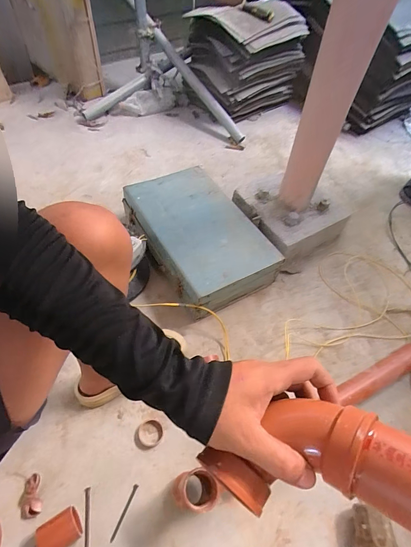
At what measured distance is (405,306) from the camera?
96.1cm

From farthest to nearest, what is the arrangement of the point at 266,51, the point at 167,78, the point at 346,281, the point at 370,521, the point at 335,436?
the point at 167,78
the point at 266,51
the point at 346,281
the point at 370,521
the point at 335,436

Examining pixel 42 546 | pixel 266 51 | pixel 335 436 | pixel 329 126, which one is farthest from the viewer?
pixel 266 51

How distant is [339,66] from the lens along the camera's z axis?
0.704 meters

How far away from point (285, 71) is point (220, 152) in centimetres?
51.0

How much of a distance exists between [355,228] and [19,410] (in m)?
1.132

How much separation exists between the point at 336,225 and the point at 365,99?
2.529 ft

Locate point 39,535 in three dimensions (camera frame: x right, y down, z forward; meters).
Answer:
(-0.300, 0.474, 0.532)

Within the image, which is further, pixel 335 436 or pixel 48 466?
pixel 48 466

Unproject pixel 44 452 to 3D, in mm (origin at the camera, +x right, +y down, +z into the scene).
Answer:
(-354, 394, 652)

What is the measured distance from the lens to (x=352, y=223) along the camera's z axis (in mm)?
1131

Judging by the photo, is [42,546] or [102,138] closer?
[42,546]

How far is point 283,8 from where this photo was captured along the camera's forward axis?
1230 mm

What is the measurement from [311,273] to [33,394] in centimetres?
86.1

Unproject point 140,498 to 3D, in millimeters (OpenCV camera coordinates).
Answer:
(-136, 471, 622)

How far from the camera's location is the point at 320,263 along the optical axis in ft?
3.360

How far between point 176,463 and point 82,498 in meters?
0.201

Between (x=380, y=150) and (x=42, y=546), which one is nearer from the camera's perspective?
(x=42, y=546)

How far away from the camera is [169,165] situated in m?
1.304

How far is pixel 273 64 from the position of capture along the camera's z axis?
1335mm

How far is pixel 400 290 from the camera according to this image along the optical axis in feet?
3.287

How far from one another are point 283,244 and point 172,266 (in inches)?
14.40

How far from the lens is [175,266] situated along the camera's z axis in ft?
2.783
